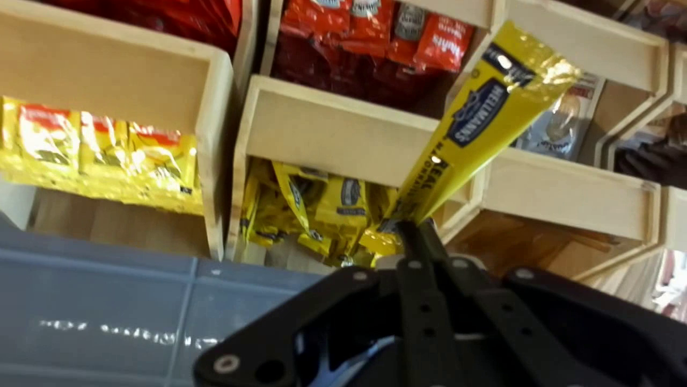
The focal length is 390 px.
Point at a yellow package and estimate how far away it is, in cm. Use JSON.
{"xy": [523, 77], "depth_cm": 11.3}
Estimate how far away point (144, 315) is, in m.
0.39
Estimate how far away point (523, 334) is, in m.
0.09
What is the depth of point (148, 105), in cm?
20.3
